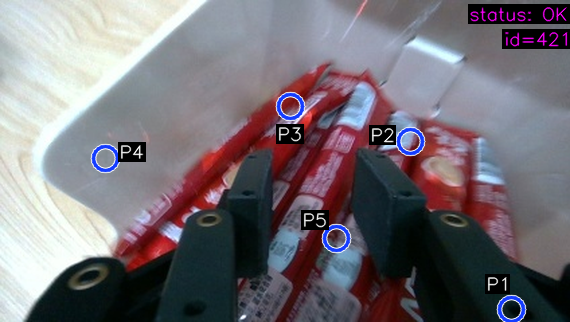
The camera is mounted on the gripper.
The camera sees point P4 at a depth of 8.0 centimeters.
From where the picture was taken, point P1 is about 4.6 centimeters away.
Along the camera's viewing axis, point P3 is 14.0 centimeters out.
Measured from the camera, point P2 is 13.7 centimeters away.
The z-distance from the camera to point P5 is 9.6 centimeters.
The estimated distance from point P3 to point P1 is 11.2 centimeters.
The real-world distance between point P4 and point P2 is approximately 12.3 centimeters.
